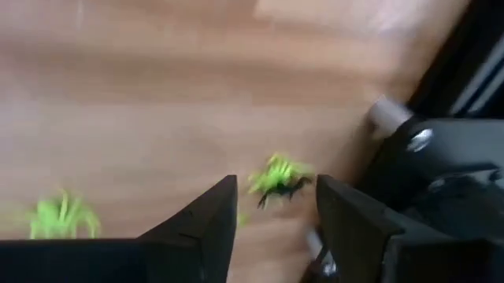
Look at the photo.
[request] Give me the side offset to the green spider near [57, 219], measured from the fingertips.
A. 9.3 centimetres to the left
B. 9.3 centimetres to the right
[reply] A
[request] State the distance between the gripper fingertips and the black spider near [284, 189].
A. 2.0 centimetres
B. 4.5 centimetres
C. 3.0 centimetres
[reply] C
